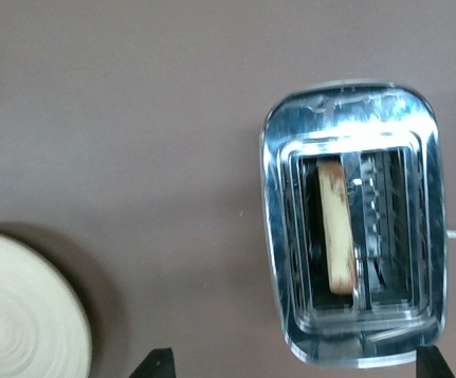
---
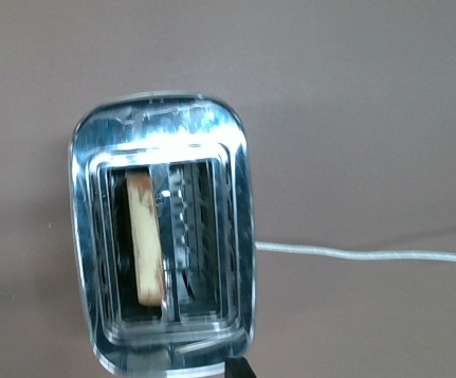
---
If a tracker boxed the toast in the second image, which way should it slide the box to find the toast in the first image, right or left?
right

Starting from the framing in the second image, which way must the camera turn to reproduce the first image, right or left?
left

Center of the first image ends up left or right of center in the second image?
left

